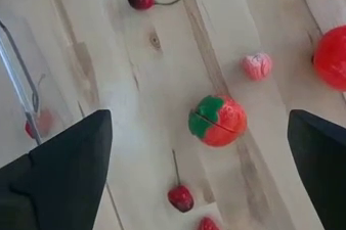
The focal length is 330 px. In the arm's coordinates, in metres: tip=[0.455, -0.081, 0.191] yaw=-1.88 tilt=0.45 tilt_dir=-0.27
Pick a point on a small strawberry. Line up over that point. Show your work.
Small strawberry: at (219, 120)
Going straight down, the gripper lands at: (193, 108)
Offset right in the picture ~ 0.020 m
Offset up in the picture ~ -0.008 m
Picture right, in the arm's axes = (cos(yaw), sin(yaw)) = (cos(-1.88), sin(-1.88)) = (-0.304, -0.953)
Picture up, in the arm's axes = (-sin(yaw), cos(yaw)) = (0.953, -0.304)
Move = offset right * picture right + offset up * picture up = 0.020 * (-0.304, -0.953) + (-0.008) * (0.953, -0.304) = (-0.014, -0.017) m
New position = tip + move = (0.455, -0.081) + (-0.014, -0.017) = (0.441, -0.098) m
Length of the move = sqrt((-0.014)**2 + (-0.017)**2) = 0.022 m
Lined up already (within 0.02 m)? 0.022 >= 0.02, so no
